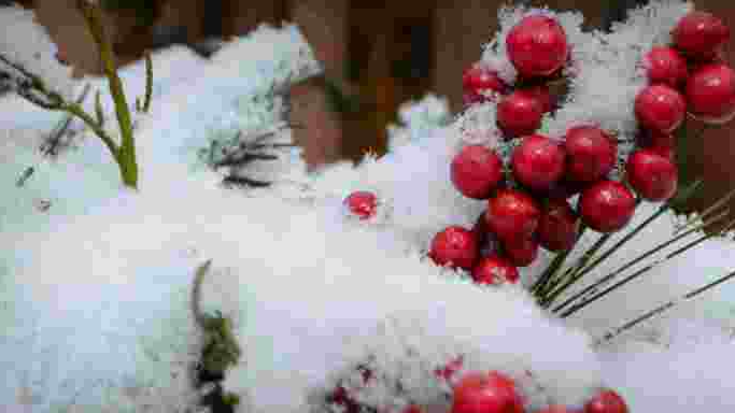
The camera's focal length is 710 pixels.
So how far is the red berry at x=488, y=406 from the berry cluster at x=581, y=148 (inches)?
2 inches.
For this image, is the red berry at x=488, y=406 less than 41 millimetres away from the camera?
Nope.
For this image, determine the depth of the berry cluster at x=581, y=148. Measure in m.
0.11 metres.
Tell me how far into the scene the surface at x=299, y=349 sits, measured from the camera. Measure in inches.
4 inches.
